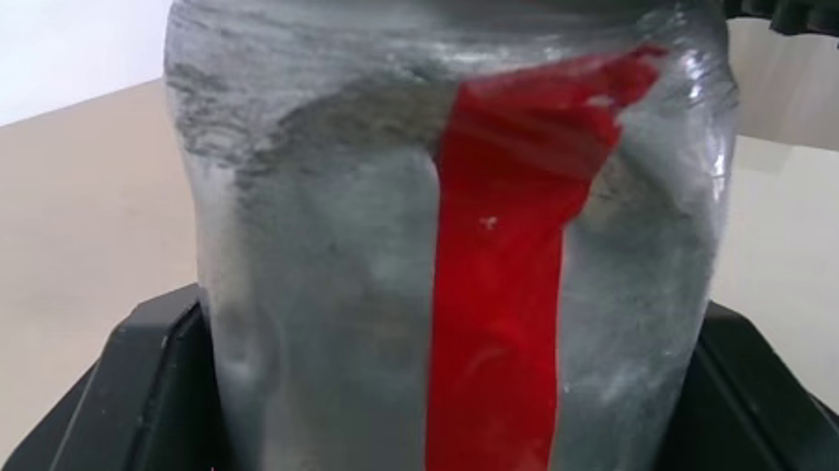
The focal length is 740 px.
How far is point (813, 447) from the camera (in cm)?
6.3
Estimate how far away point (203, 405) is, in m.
0.081
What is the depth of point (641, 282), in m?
0.062
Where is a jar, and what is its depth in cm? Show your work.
Location: (359, 371)
Edges: (200, 263), (723, 224)
Apparent size = √((723 − 200)² + (263 − 224)²) = 524 px
Physical size ≈ 4.6 cm
Depth = focal length × physical size / apparent size = 740 × 4.6 / 524 = 6.5 cm
